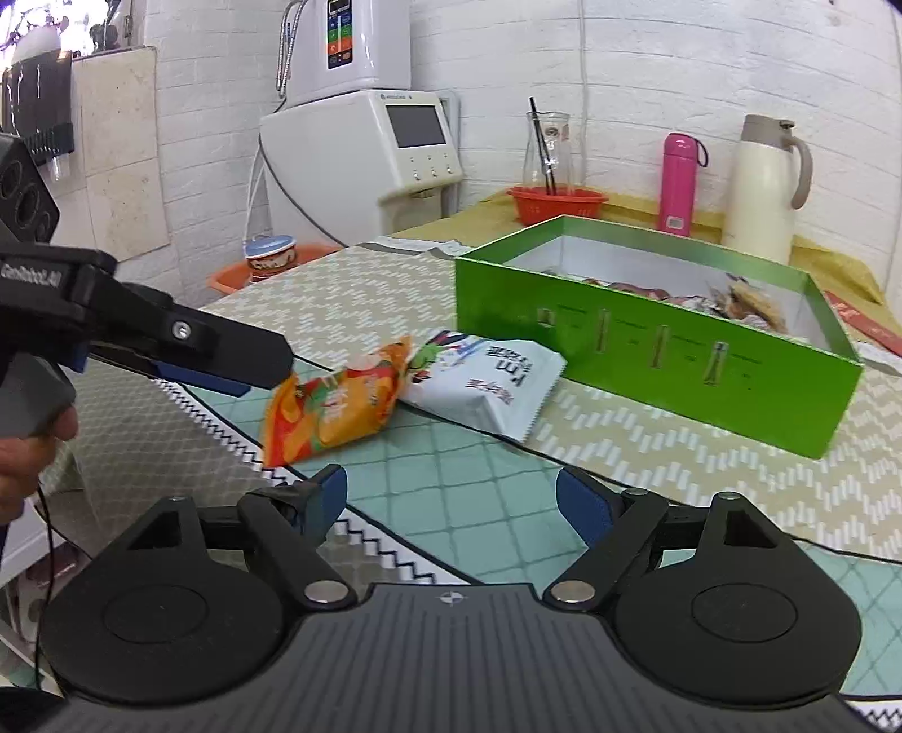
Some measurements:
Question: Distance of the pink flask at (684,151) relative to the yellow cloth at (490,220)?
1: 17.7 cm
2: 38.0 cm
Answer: 2: 38.0 cm

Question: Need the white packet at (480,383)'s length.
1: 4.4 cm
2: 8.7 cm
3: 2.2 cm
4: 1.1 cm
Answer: 2: 8.7 cm

